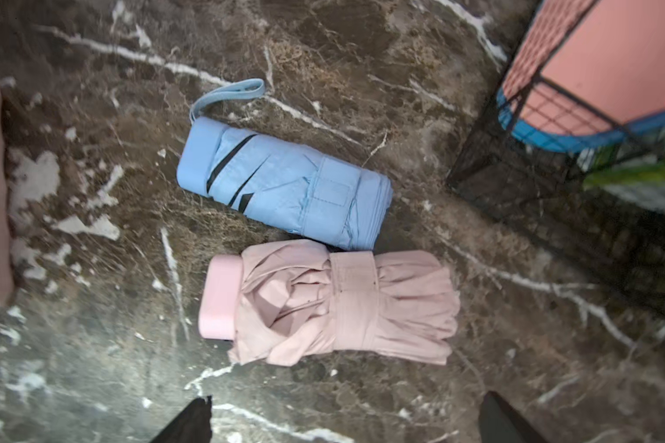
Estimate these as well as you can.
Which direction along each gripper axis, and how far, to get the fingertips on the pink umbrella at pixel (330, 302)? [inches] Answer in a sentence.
You'd move 0.2 in to the left, 1.1 in down and 3.8 in forward.

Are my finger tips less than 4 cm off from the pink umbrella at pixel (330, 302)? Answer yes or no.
No

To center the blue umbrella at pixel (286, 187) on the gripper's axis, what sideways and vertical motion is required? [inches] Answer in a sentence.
It's 1.4 in to the left and 1.2 in up in the gripper's frame.

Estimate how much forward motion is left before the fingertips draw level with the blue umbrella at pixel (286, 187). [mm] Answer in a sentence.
Moving straight along its axis, the tool tip reaches the level of the blue umbrella at pixel (286, 187) after 143 mm.

